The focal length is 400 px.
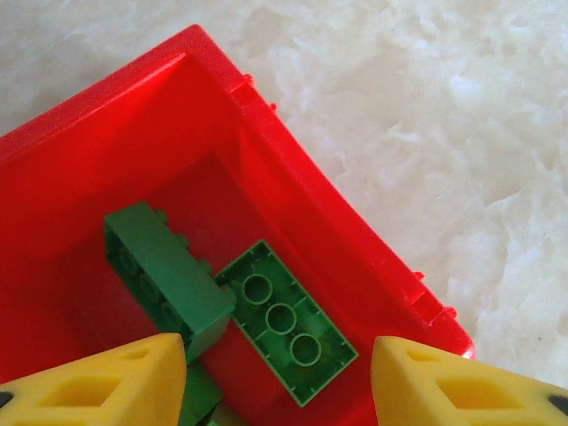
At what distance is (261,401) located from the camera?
17.6 centimetres

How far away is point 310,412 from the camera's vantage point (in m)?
0.18

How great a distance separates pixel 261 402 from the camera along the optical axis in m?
0.18

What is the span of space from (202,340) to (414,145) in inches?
5.94

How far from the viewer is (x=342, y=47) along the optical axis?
0.23m

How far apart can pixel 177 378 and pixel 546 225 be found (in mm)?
207

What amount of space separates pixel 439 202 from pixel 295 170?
0.380 feet

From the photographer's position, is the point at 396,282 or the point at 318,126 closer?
the point at 396,282

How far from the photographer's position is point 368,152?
0.22 metres

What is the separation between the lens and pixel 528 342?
0.19 m

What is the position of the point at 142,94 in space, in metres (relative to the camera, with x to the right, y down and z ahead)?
(-0.049, -0.041, 0.136)

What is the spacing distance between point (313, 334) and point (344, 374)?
0.03 metres

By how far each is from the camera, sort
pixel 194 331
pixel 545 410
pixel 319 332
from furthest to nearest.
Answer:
pixel 319 332, pixel 194 331, pixel 545 410

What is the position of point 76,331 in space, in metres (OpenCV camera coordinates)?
(-0.088, 0.050, 0.164)

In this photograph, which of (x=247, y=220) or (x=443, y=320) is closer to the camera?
(x=443, y=320)

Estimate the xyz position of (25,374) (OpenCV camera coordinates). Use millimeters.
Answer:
(-77, 48, 114)

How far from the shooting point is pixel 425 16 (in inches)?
9.57

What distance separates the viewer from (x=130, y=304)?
182 mm

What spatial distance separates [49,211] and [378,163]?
0.16 m

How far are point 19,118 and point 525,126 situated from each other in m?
0.28

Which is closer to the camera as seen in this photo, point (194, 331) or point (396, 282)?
point (396, 282)

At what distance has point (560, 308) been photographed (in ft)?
0.65

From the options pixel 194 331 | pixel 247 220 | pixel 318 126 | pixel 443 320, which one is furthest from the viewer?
pixel 318 126
